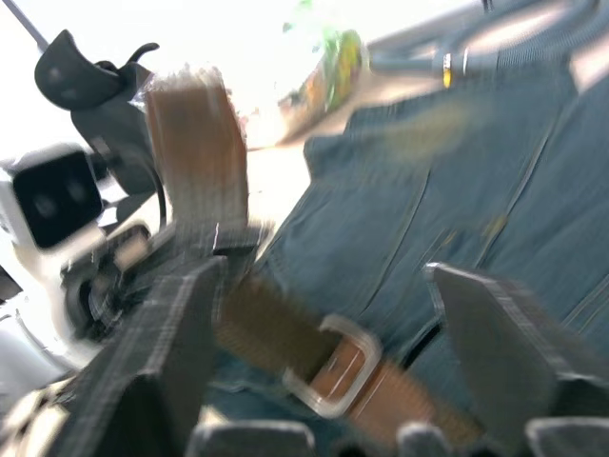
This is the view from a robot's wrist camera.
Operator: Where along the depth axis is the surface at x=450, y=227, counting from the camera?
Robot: 28.4 cm
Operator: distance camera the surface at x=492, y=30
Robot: 50.0 cm
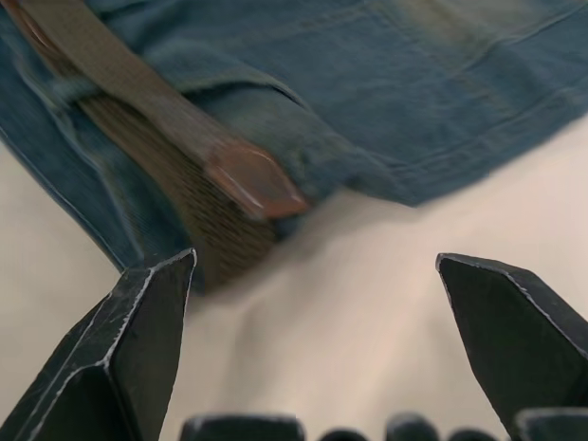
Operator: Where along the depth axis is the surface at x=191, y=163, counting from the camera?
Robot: 13.5 cm
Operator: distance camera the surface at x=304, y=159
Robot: 15.0 cm
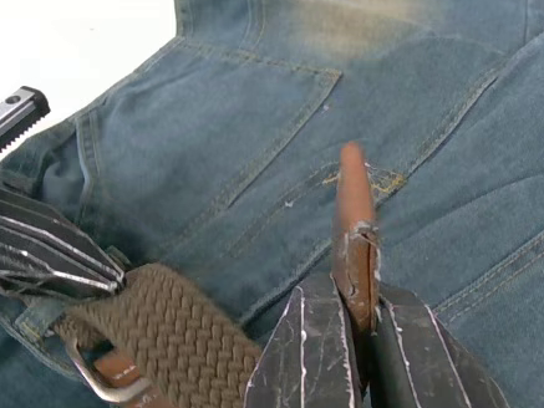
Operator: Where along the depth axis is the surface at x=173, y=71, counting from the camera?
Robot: 36.3 cm
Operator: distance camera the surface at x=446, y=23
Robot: 33.2 cm
